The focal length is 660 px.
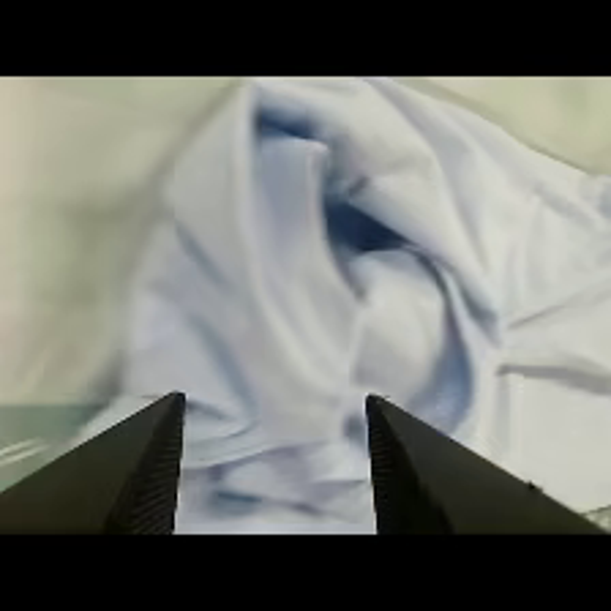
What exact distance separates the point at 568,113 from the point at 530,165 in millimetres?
52

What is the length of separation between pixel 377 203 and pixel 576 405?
0.765ft

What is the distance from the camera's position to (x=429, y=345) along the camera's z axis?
1.223 feet

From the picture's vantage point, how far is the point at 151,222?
0.272m

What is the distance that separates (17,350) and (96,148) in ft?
0.274

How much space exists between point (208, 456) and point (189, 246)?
96 millimetres

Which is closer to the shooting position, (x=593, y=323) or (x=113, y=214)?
(x=113, y=214)

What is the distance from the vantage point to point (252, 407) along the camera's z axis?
0.309 m

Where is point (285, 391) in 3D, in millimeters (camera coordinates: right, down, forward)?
(0, 36, 318)

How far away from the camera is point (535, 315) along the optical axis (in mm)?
426

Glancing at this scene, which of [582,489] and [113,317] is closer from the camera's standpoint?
[113,317]

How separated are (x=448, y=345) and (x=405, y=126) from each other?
12.6 centimetres

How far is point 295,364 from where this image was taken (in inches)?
12.57

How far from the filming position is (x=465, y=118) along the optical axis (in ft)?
1.218

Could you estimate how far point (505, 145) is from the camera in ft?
1.289

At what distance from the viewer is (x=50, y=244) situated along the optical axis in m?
0.249

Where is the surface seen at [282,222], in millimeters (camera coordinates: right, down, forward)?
(-1, -44, 308)

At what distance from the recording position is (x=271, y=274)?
0.307m

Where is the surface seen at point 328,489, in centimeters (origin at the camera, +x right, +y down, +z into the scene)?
(2.3, 9.1, 34.2)

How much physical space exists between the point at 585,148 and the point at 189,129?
0.293 meters

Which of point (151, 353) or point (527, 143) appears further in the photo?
point (527, 143)
